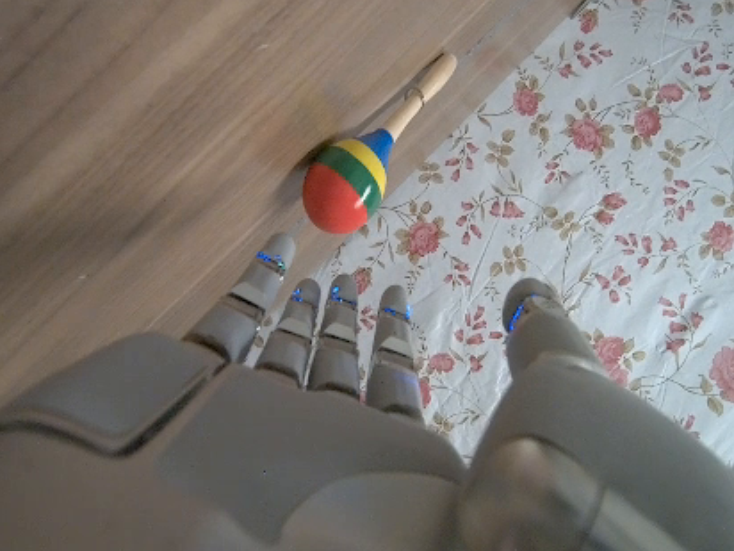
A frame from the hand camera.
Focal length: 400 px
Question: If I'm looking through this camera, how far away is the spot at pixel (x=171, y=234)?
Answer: Around 22.2 centimeters.

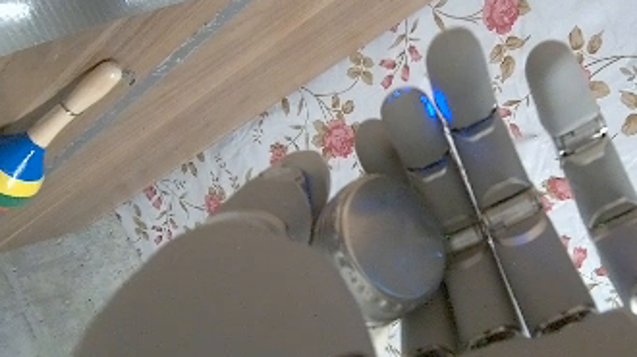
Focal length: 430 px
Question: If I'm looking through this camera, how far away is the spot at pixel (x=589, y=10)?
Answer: Around 46.4 centimeters.

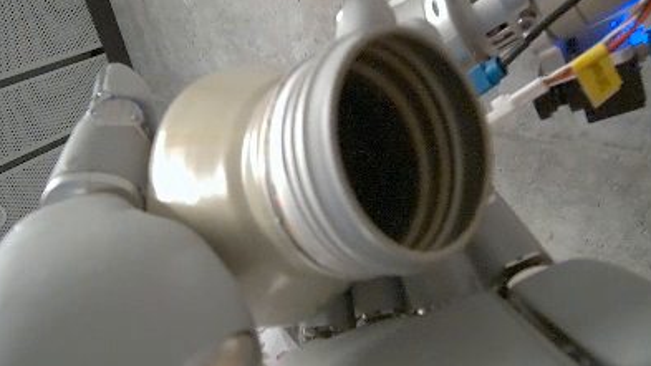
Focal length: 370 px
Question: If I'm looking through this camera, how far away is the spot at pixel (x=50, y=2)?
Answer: Around 108.4 centimeters.

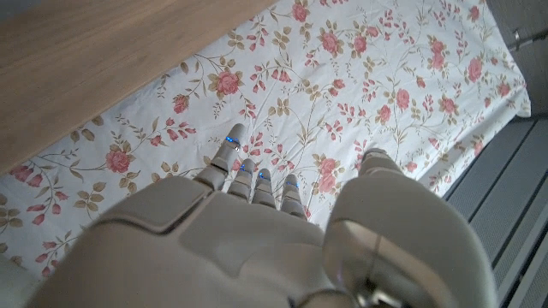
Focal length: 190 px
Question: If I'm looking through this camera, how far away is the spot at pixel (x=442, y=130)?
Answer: Around 69.3 centimeters.

